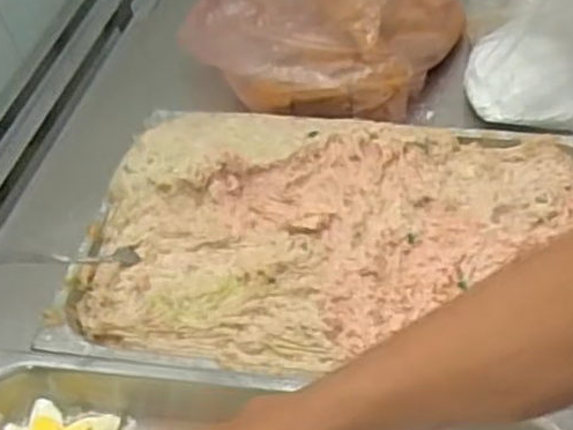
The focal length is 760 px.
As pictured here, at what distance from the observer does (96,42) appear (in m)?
1.843

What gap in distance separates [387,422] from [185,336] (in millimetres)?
307

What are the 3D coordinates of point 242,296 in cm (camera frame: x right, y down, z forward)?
(-4.0, 7.6, 71.1)

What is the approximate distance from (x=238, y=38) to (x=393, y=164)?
0.971 ft

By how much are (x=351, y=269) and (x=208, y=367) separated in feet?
0.544

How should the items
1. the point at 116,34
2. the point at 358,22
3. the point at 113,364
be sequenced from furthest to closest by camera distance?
the point at 116,34 > the point at 358,22 > the point at 113,364

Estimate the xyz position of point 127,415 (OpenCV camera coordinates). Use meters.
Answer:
(-0.141, 0.180, 0.685)

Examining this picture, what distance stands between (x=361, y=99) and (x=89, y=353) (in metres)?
0.426

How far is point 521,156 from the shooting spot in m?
0.799

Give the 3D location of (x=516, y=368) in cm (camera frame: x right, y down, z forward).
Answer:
(12.1, 8.0, 38.6)

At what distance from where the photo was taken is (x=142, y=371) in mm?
666

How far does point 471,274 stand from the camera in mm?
728

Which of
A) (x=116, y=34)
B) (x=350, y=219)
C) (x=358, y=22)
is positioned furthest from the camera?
(x=116, y=34)

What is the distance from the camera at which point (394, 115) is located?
913 millimetres

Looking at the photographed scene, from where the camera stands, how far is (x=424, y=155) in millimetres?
810

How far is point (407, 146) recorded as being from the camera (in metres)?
0.814

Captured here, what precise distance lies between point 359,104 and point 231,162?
201mm

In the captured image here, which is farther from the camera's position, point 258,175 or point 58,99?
point 58,99

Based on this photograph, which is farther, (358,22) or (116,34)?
(116,34)

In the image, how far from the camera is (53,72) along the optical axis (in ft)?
5.702

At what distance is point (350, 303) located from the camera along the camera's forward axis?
70.9 cm

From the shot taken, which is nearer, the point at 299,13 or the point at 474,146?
the point at 474,146

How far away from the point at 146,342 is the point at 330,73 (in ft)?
1.296
